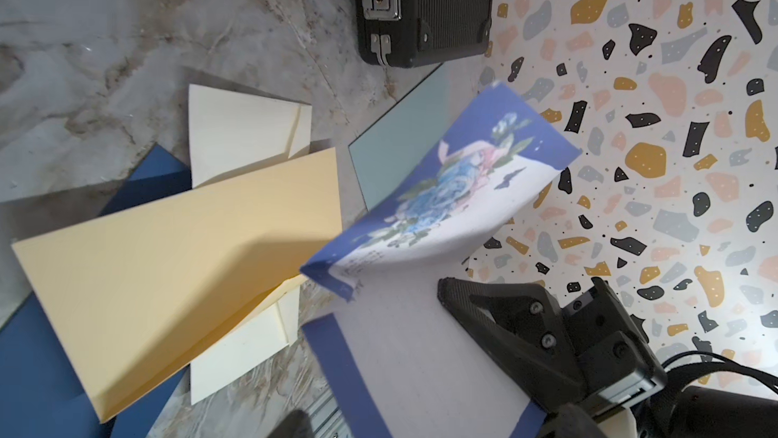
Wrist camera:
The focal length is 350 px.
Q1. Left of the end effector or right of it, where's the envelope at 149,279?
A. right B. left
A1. B

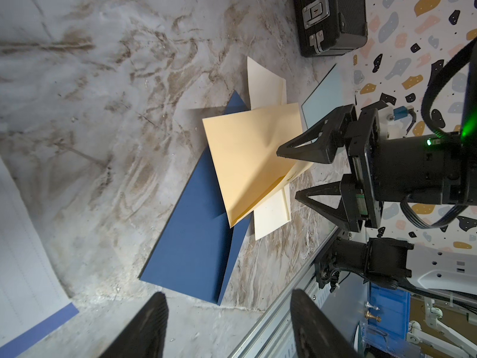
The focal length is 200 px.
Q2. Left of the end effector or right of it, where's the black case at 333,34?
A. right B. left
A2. A

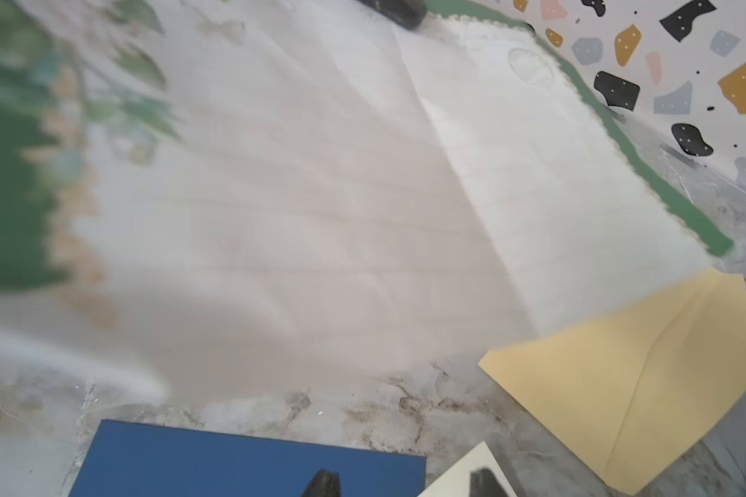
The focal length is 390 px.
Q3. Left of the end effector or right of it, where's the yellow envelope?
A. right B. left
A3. A

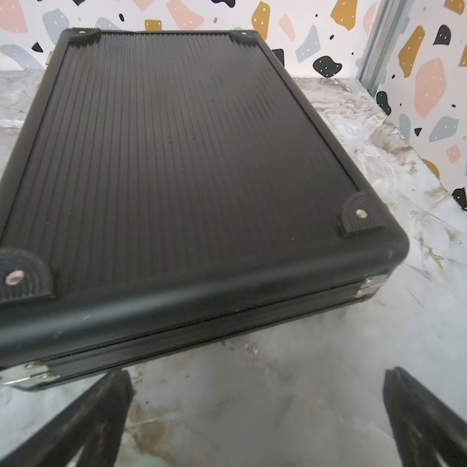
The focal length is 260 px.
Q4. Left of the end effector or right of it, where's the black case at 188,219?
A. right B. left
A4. B

